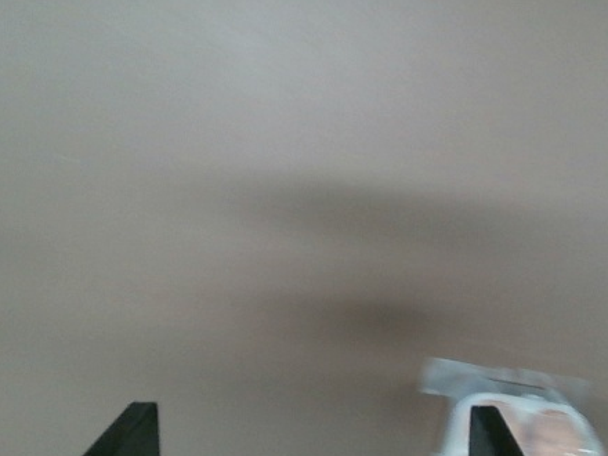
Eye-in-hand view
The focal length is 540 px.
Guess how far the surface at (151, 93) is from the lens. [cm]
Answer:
38.2 cm
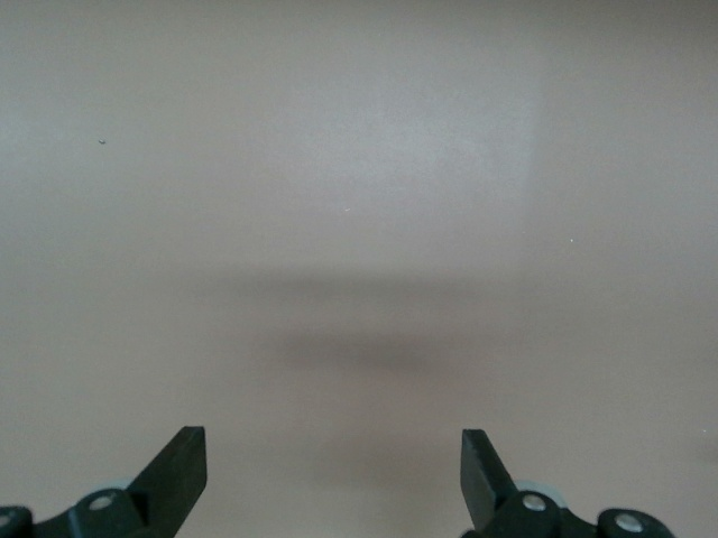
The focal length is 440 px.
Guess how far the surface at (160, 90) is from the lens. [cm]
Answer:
51.0 cm
